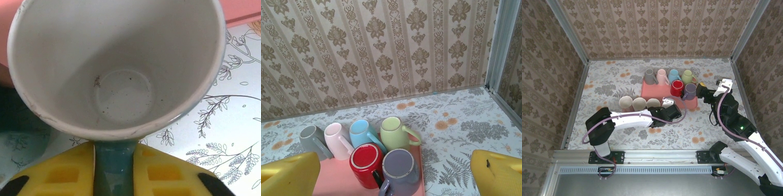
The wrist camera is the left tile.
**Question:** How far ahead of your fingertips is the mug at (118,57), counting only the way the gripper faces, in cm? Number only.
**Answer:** 7.1

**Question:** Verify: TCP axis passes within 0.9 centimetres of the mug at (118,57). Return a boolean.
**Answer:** False

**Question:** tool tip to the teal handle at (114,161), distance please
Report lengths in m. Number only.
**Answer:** 0.016

